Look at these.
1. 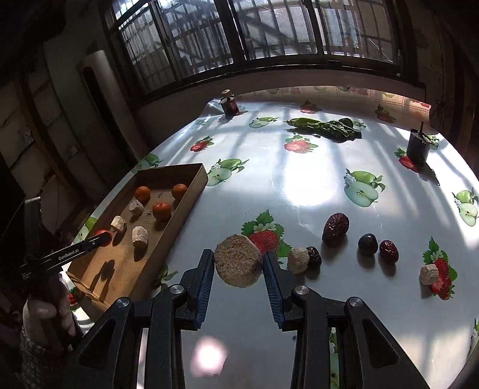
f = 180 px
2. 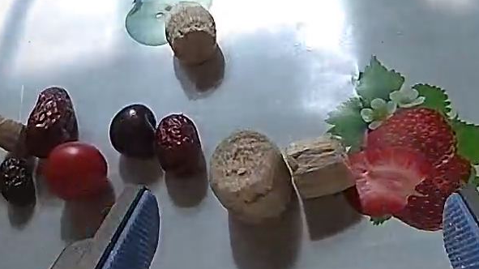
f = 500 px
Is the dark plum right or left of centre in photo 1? Right.
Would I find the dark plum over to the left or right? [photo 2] Left.
